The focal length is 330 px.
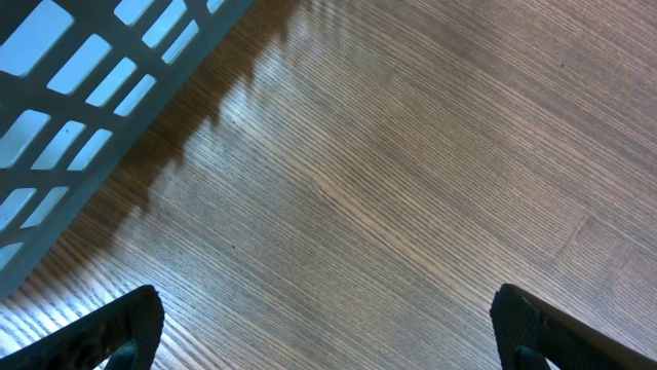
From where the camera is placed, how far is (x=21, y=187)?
14.4cm

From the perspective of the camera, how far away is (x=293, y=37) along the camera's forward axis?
0.230 meters

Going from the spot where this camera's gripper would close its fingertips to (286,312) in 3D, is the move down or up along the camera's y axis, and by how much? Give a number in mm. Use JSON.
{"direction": "down", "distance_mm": 49}

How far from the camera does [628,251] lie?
22.1 centimetres

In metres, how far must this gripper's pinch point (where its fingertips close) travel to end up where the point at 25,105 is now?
0.125

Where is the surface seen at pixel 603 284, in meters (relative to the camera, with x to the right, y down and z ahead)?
(0.181, 0.065, 0.219)

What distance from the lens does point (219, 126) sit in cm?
22.5

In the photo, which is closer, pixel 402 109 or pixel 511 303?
pixel 511 303

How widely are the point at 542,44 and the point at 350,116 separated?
145mm

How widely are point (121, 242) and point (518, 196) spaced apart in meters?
0.267

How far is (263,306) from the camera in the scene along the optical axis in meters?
0.216

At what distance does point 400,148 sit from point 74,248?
0.227 metres

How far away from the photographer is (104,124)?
166 mm

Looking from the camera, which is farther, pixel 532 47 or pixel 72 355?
pixel 532 47

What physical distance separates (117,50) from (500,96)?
225 millimetres

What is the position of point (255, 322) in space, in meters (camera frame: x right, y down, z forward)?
(-0.049, 0.088, 0.216)

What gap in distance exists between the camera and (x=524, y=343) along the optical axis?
0.268 ft

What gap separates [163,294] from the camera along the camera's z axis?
0.217m

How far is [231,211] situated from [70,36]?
129mm

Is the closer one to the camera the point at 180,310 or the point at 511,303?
the point at 511,303

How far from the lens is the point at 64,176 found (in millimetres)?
168

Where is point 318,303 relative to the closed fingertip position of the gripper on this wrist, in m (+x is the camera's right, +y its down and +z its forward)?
(-0.007, 0.043, 0.122)

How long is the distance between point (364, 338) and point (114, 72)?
0.672 ft

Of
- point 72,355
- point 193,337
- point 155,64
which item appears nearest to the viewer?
point 72,355

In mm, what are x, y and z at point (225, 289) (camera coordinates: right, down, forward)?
(-69, 67, 217)

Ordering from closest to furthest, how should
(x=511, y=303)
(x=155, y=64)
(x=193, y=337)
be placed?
1. (x=511, y=303)
2. (x=155, y=64)
3. (x=193, y=337)

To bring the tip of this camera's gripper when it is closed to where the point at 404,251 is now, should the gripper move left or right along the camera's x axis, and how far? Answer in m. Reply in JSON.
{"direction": "right", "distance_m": 0.050}
